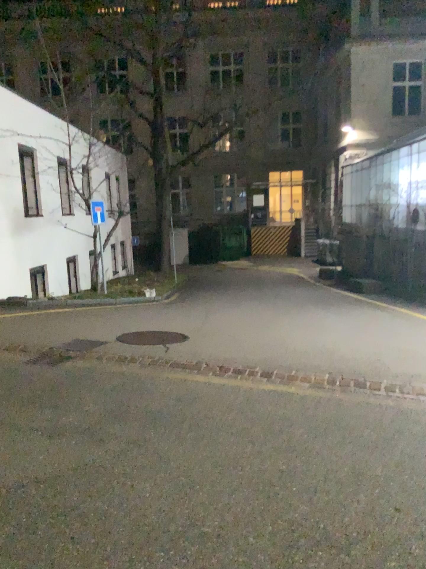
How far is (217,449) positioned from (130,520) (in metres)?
0.90

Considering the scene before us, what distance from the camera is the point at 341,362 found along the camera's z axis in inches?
196

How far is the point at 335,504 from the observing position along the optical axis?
2.66 m

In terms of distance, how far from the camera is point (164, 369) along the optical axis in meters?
4.97

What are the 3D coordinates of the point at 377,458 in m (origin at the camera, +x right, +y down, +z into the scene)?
(1.12, 1.21, 3.17)

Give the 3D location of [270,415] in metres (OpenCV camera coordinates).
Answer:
(0.48, 1.13, 3.85)

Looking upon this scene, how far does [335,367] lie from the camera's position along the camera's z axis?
488 cm

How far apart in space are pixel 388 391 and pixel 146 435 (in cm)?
225

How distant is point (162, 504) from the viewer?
265cm

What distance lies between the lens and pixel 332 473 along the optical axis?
2977 millimetres

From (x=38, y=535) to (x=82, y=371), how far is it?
2.53 metres

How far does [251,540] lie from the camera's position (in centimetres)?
239

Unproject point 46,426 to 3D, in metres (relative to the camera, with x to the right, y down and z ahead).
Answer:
(-1.27, 1.14, 3.61)

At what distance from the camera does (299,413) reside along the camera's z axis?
389 centimetres

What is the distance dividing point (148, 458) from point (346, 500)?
1.29 m

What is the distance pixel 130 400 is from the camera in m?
4.16
